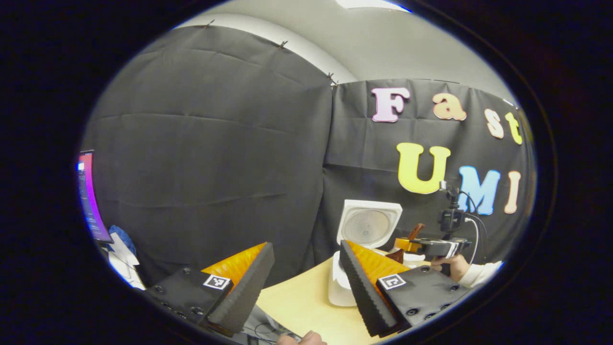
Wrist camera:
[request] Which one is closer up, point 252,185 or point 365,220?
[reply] point 365,220
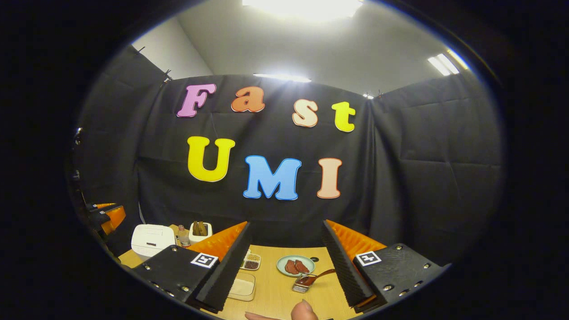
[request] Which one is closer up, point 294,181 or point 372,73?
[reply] point 294,181
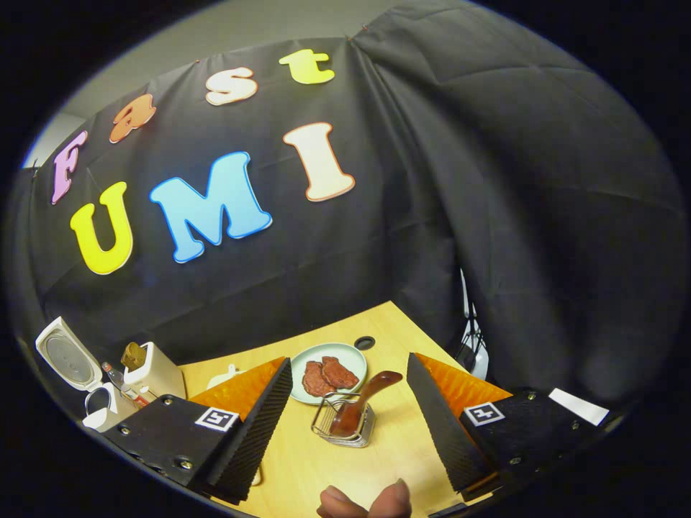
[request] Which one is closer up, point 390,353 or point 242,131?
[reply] point 390,353
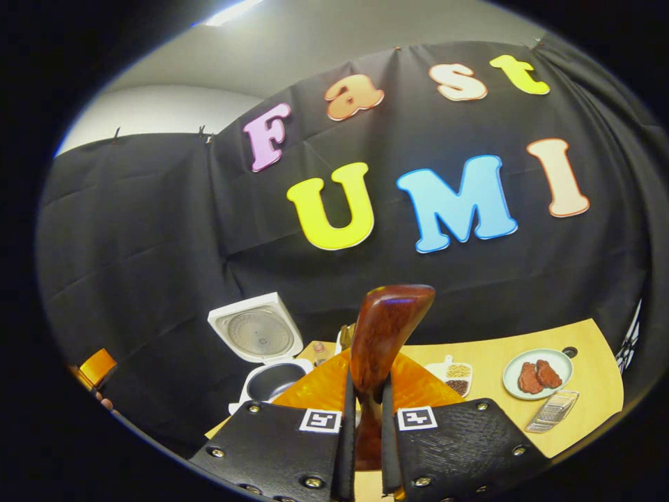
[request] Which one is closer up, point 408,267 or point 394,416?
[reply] point 394,416
